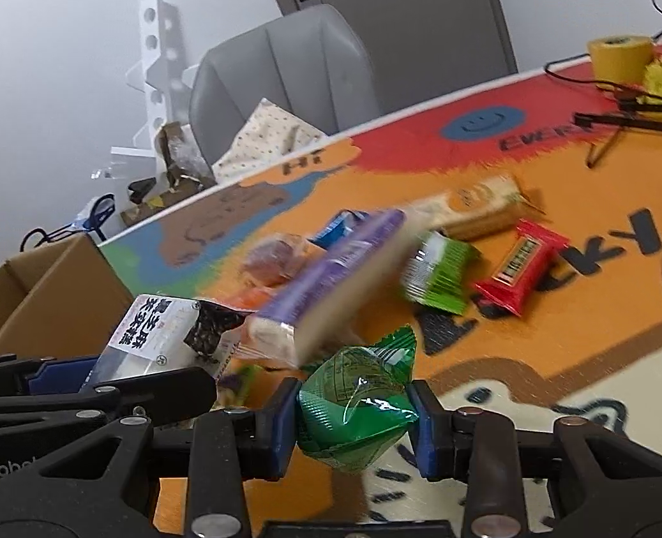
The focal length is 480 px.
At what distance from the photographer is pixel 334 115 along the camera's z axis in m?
1.11

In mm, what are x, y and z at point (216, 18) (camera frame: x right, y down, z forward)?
(-486, -1037, 1753)

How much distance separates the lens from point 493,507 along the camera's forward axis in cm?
6.1

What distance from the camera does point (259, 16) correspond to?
176.6 cm

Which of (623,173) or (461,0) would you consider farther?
(461,0)

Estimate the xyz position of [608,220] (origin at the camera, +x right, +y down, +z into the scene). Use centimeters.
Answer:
(18.5, -3.3, 28.0)

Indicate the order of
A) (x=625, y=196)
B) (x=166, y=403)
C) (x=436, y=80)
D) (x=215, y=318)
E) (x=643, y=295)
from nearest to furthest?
1. (x=166, y=403)
2. (x=215, y=318)
3. (x=643, y=295)
4. (x=625, y=196)
5. (x=436, y=80)

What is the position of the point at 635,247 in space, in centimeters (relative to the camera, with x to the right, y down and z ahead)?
(18.7, -1.4, 25.2)

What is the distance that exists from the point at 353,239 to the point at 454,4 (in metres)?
1.90

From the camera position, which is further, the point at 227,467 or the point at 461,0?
the point at 461,0

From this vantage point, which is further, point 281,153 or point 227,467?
point 281,153

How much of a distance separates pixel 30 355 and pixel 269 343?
181mm

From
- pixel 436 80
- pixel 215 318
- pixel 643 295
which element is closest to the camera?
pixel 215 318

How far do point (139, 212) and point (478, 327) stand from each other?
72.83 inches

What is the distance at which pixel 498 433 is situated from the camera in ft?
0.28

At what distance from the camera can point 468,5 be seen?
68.72 inches

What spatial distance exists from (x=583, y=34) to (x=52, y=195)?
7.898 ft

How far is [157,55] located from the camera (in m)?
1.72

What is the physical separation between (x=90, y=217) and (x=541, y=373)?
2032mm

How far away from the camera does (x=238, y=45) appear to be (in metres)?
1.12

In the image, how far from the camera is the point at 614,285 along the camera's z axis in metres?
0.24

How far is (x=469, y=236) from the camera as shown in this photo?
31.5 cm

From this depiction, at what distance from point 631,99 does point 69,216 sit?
8.053ft
